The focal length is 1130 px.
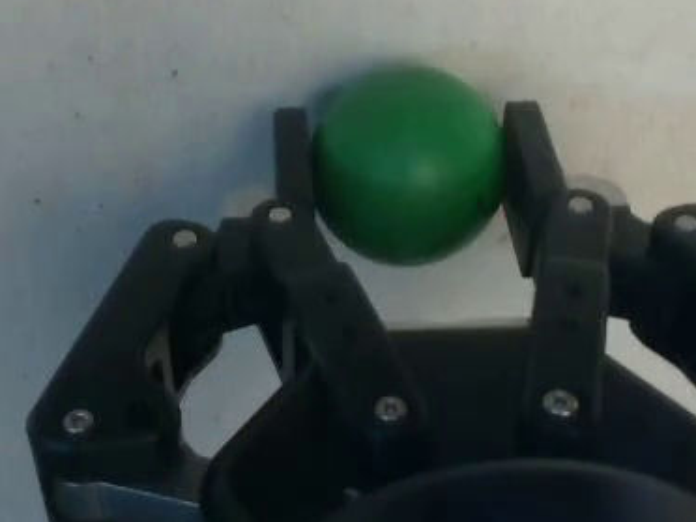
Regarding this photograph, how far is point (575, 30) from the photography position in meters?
0.26

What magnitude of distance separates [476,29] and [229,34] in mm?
55

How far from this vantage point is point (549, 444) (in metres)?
0.14

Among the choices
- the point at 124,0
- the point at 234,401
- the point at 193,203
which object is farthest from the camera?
the point at 234,401

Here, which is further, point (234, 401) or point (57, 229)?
point (234, 401)

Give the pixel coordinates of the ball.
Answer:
[408,165]

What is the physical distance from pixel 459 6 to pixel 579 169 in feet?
0.18

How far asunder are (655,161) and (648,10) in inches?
1.62

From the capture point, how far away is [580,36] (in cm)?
26.4

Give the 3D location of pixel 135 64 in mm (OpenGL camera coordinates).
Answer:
(-48, 44, -255)

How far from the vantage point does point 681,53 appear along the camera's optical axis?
269mm

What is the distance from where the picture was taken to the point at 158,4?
0.25 m

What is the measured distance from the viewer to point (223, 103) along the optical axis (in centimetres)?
26.4

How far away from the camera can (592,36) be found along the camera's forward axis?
0.26m

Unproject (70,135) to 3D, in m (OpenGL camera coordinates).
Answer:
(-0.065, 0.029, -0.265)

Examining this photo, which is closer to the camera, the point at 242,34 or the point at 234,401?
the point at 242,34

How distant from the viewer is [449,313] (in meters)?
0.31

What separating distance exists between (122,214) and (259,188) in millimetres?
35
